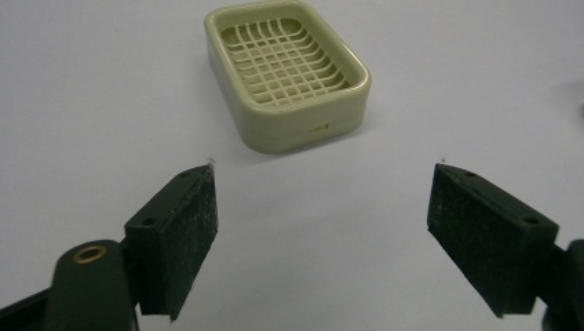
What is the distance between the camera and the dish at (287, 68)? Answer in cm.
Approx. 20.9 cm
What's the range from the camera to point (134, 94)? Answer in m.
Approx. 0.211 m
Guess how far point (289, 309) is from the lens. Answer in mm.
Approx. 134 mm
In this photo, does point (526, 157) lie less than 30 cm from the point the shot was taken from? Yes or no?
Yes
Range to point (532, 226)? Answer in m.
Approx. 0.064 m
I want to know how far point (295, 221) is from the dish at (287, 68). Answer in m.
Approx. 0.109 m
